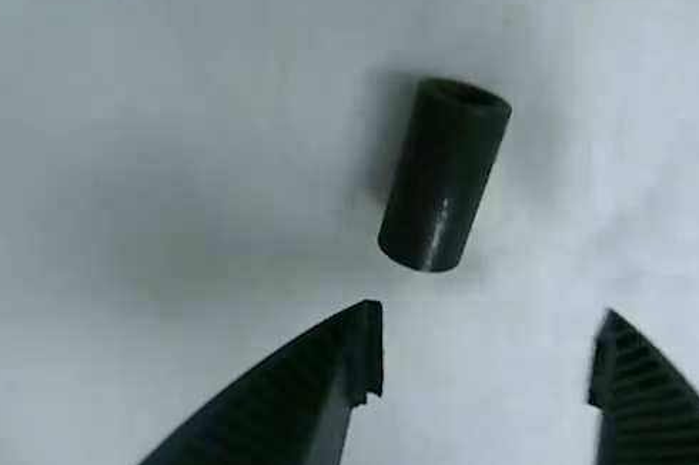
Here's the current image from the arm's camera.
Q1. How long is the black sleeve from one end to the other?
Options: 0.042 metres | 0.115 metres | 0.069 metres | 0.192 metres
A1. 0.042 metres

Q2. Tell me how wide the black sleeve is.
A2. 0.020 metres

